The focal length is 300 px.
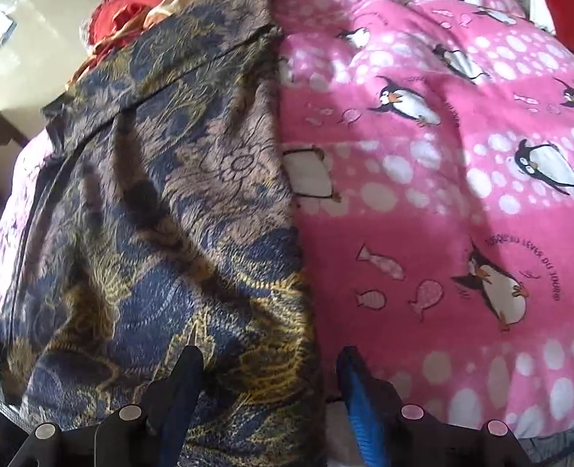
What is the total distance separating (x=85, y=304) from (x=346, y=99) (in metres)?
0.24

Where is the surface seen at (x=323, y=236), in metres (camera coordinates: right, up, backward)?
(0.018, -0.002, -0.149)

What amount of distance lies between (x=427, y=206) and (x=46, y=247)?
1.193 ft

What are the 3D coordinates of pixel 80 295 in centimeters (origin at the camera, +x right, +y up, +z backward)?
(-15.0, -4.0, -18.1)

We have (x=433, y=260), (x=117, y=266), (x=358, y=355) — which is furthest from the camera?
(x=117, y=266)

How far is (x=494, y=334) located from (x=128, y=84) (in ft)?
1.44

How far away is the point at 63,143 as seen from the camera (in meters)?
0.36

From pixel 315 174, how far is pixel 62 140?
0.43m

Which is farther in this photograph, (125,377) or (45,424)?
(125,377)

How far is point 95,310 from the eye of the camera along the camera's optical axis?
0.17 meters

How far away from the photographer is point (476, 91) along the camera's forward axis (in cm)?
19.6

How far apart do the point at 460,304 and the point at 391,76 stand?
0.18 m

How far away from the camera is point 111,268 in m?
0.17

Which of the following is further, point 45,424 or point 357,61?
point 357,61

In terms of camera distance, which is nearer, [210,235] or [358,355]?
[358,355]

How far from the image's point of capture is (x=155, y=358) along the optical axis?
12.7 centimetres

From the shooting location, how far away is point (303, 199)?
163 mm

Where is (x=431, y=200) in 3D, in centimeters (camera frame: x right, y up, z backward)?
(8.0, 2.0, -15.6)

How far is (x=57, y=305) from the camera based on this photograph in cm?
20.5

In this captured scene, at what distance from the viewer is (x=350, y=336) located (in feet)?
0.41

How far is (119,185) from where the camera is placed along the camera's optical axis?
8.69 inches

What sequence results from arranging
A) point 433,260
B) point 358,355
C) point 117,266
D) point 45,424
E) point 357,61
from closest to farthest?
point 45,424 → point 358,355 → point 433,260 → point 117,266 → point 357,61

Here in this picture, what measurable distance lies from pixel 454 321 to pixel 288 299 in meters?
0.08
